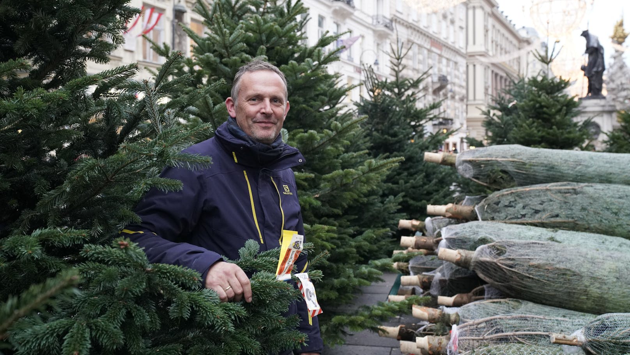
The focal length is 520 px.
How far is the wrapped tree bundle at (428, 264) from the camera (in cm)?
537.5
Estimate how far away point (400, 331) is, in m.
4.16
